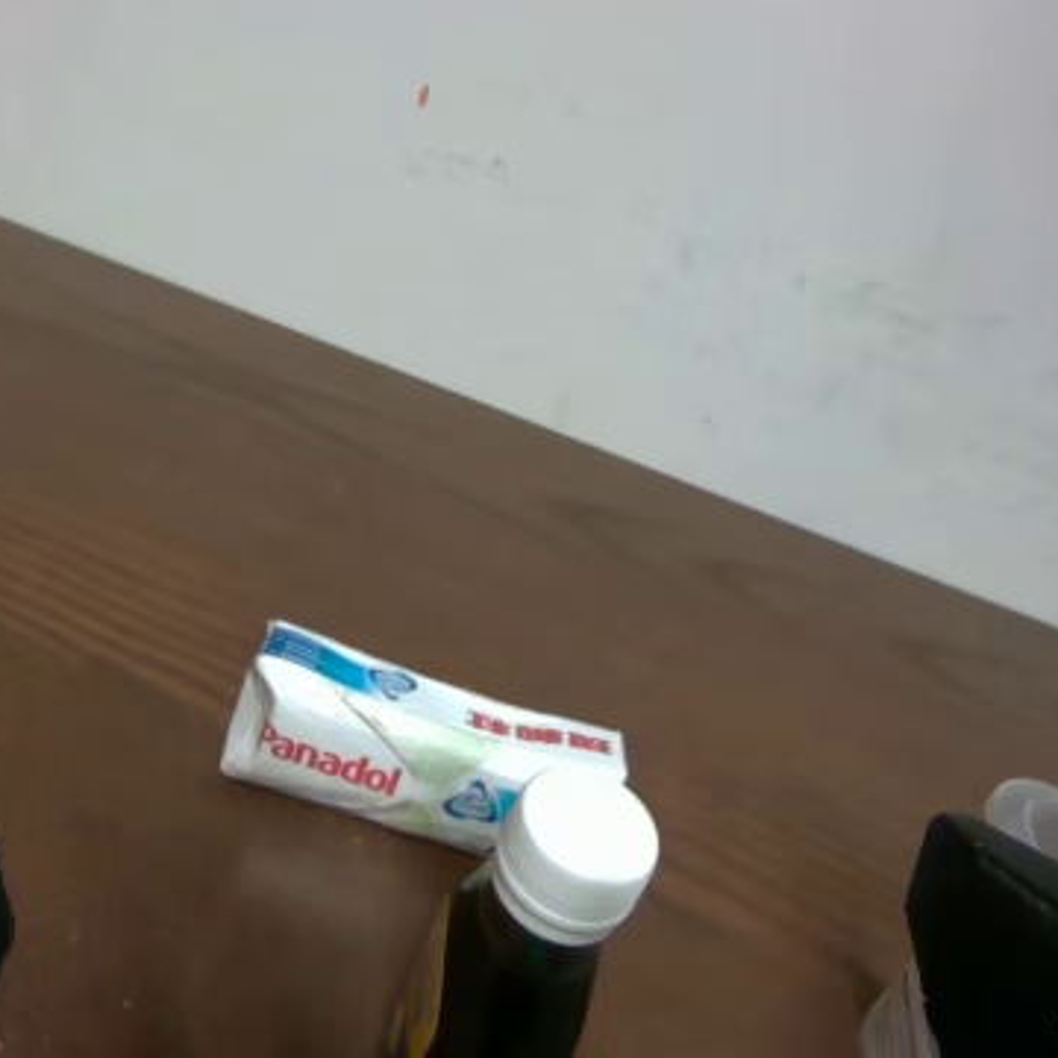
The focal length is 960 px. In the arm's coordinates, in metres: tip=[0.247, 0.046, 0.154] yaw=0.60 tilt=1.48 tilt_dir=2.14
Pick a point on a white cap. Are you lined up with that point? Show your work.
White cap: pixel (577, 853)
Spot straight below the gripper: below the picture
Error right in the picture ≈ 0.047 m
Error up in the picture ≈ 0.060 m
Picture right, in the arm's axes = (cos(yaw), sin(yaw)) = (cos(0.60), sin(0.60)) = (0.825, 0.565)
Picture up, in the arm's axes = (-sin(yaw), cos(yaw)) = (-0.565, 0.825)
Move = error right × picture right + error up × picture up = 0.047 × (0.825, 0.565) + 0.060 × (-0.565, 0.825) = (0.005, 0.076) m
Target = tip + move = (0.247, 0.046) + (0.005, 0.076) = (0.252, 0.122) m
Distance to move = √(0.005² + 0.076²) = 0.076 m
Lined up (within 0.02 m)? 0.076 ≥ 0.02, so no
